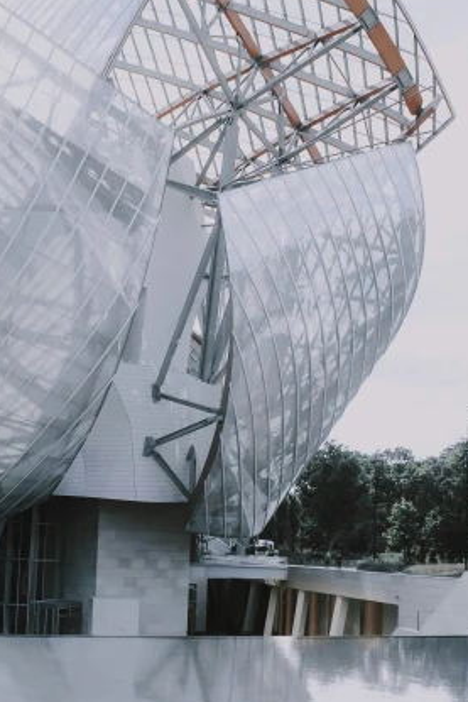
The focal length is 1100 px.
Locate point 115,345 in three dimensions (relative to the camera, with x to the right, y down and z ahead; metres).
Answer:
(-2.63, -0.11, 24.43)

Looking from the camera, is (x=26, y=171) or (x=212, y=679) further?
(x=26, y=171)

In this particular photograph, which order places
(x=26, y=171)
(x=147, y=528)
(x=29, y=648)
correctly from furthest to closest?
(x=147, y=528)
(x=26, y=171)
(x=29, y=648)

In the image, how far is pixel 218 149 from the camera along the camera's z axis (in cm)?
3695

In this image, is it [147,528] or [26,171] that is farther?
[147,528]

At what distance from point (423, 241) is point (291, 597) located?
2302 cm

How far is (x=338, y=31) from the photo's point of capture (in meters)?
31.6

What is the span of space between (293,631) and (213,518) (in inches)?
754

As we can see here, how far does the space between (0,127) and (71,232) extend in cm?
249

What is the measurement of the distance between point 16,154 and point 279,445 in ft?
40.7

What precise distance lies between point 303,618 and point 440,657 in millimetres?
35091

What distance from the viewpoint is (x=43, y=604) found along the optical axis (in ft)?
105

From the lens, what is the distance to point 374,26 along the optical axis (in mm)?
30710

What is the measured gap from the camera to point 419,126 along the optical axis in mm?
34671

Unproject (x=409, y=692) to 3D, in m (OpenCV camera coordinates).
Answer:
(1.65, 3.21, 10.25)

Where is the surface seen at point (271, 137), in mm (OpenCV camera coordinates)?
(1397, -8070, 42397)

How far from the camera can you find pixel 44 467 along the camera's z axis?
26.9 m

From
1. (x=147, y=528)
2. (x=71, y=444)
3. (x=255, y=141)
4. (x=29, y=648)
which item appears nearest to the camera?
(x=29, y=648)

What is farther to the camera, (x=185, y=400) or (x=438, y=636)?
(x=185, y=400)

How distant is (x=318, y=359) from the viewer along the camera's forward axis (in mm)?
30746

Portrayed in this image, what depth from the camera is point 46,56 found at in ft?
71.6

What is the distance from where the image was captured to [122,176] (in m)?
22.8

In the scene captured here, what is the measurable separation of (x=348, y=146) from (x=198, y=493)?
47.6 ft
